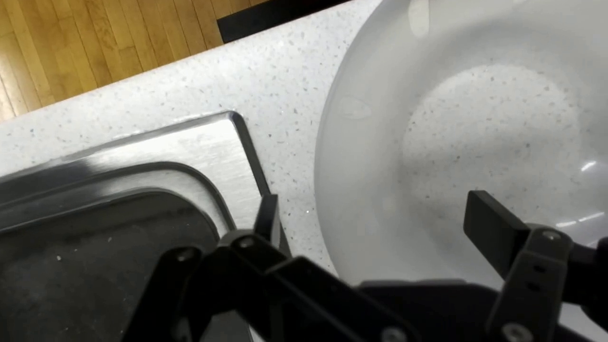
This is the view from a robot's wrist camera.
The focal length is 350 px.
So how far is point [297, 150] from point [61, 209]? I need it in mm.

185 mm.

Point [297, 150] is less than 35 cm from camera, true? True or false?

True.

